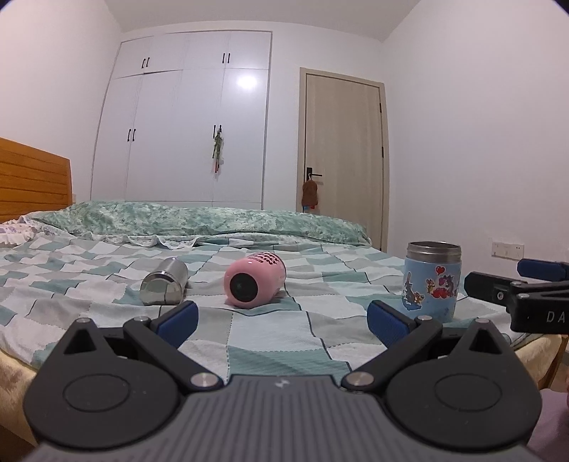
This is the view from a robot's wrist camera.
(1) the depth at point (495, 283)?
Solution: roughly 0.4ft
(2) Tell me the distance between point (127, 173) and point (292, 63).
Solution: roughly 6.4ft
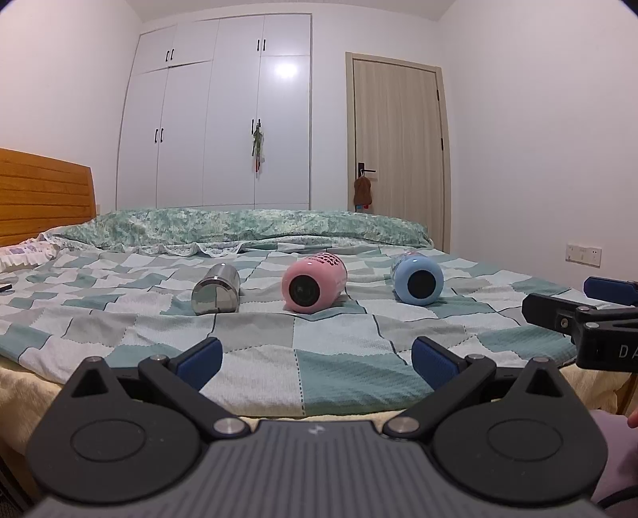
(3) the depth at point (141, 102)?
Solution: roughly 6.7ft
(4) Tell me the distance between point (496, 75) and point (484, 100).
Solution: roughly 0.8ft
